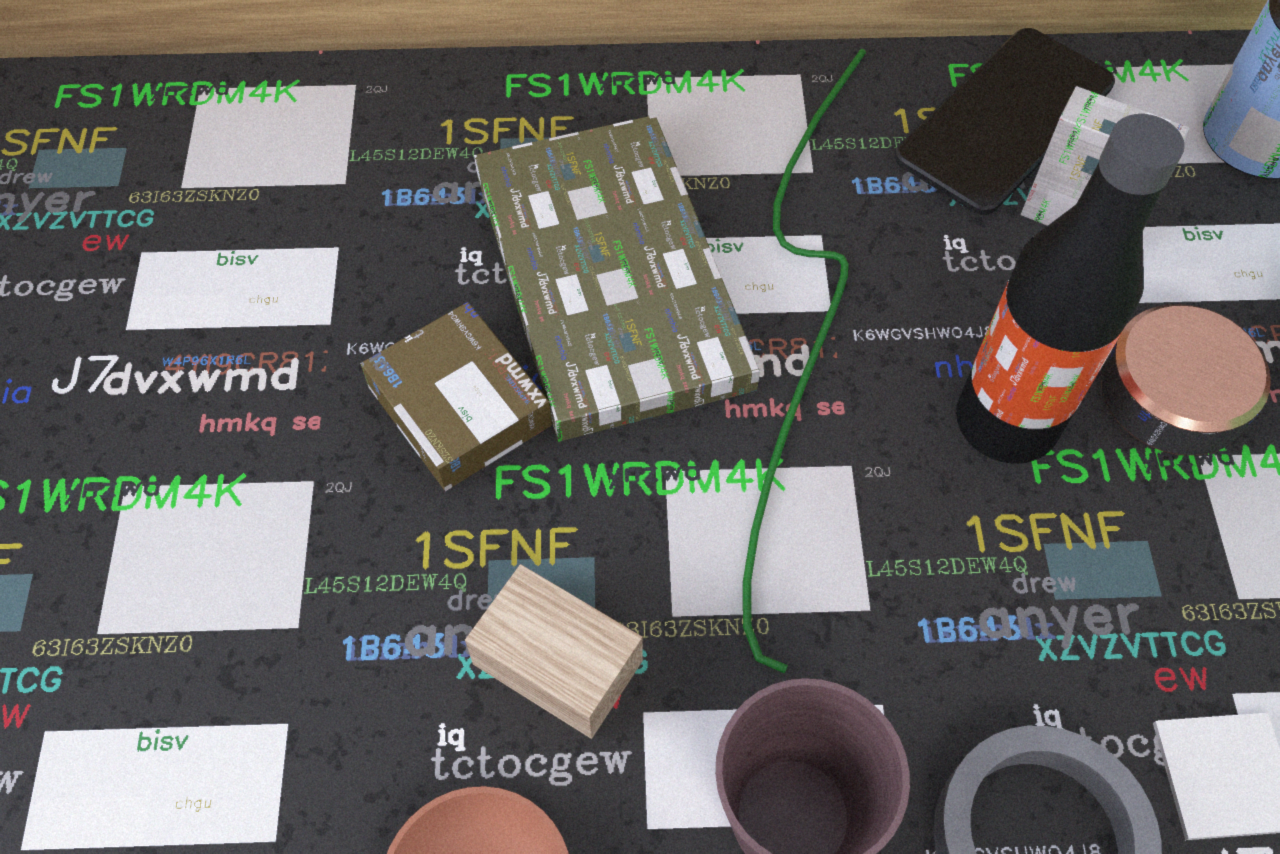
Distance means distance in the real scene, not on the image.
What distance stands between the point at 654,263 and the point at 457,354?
0.13 metres

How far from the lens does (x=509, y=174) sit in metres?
0.79

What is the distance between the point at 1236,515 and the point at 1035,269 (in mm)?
214

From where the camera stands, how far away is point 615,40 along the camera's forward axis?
0.94 metres

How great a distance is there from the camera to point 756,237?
2.616 ft

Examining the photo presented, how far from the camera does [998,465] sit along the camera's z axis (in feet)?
2.35

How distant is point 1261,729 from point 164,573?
57.4cm

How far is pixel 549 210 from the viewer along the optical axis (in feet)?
2.56

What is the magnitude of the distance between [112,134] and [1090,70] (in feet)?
2.15

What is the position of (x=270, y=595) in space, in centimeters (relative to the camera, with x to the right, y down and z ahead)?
(-19.7, 9.0, 67.8)

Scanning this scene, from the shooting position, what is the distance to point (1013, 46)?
0.87 metres

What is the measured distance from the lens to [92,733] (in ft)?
2.10

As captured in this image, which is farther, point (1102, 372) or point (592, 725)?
point (1102, 372)

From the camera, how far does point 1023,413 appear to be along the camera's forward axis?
2.205 ft

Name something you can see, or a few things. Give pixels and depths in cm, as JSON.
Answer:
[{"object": "can", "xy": [1185, 379], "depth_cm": 70.4}, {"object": "box", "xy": [613, 278], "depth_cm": 75.3}]

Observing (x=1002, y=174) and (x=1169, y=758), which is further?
(x=1002, y=174)

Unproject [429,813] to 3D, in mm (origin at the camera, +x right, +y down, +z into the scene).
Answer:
(-100, 183, 601)
